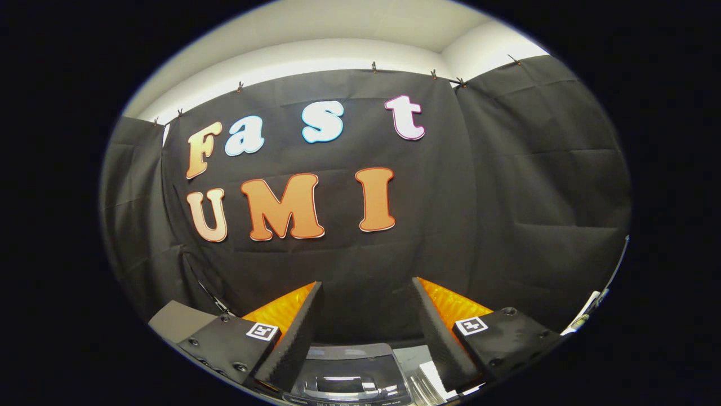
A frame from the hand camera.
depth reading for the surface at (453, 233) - 33.2 in.
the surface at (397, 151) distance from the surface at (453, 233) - 21.3 in.
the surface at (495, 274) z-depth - 30.6 in.
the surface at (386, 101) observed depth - 30.4 in.
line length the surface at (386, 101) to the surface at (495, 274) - 49.3 in.
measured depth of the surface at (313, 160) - 29.5 in.
